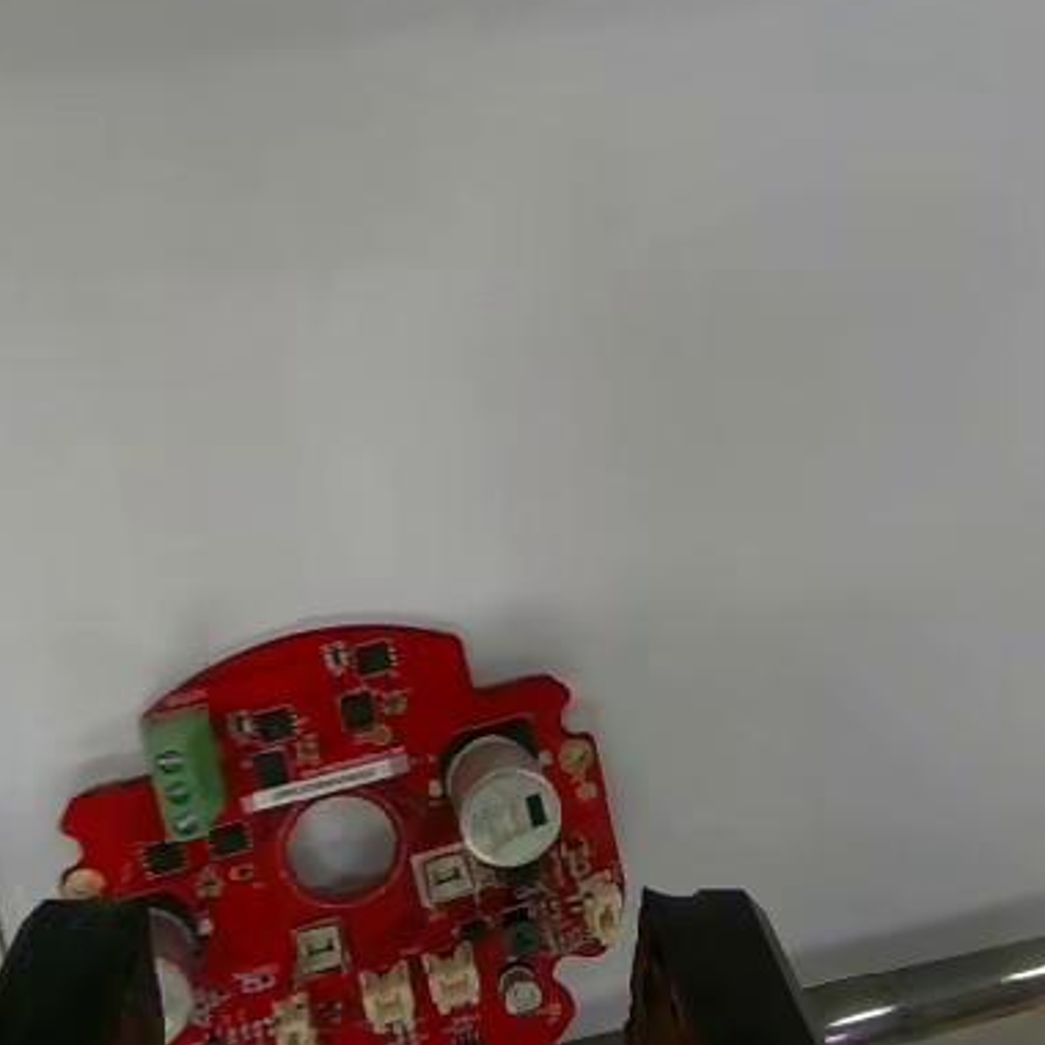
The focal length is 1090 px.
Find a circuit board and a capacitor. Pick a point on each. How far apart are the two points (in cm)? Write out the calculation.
Circuit board: pixel (435, 985), depth ~ 18.6 cm
Capacitor: pixel (499, 804), depth ~ 17.1 cm
Difference across the image ~ 3.8 cm
Depth difference = 18.6 - 17.1 = 1.5 cm
Straight-line distance = sqrt(difference across the image**2 + depth difference**2) = sqrt(3.8**2 + 1.5**2) = 4.1 cm
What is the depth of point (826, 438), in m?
0.188
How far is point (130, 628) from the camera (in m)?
0.175
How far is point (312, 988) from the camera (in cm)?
18.5
